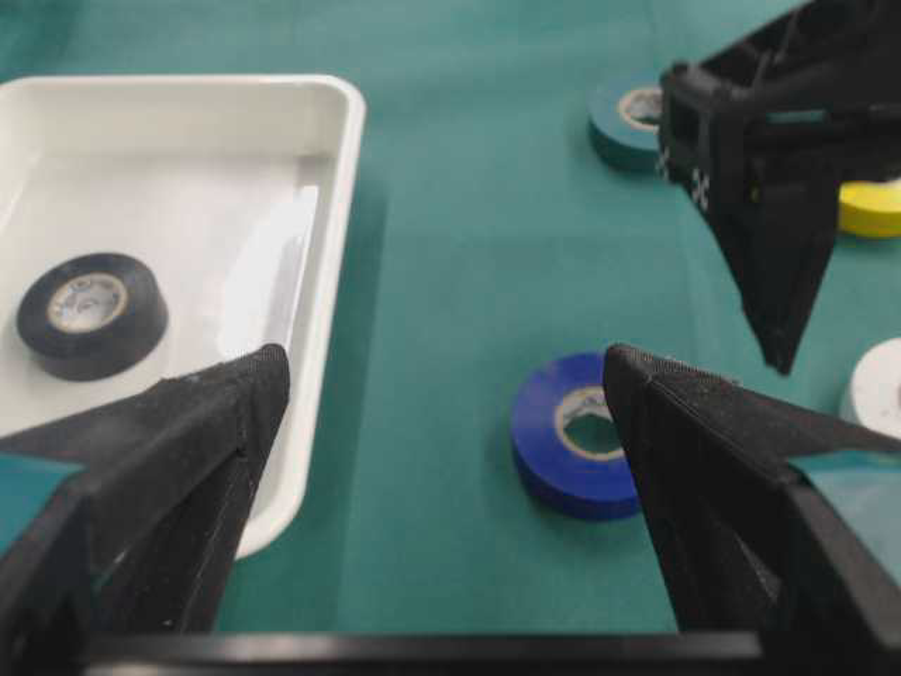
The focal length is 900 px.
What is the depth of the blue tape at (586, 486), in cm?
40.2
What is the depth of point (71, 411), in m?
0.421
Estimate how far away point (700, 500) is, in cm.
13.4
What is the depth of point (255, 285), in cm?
46.8
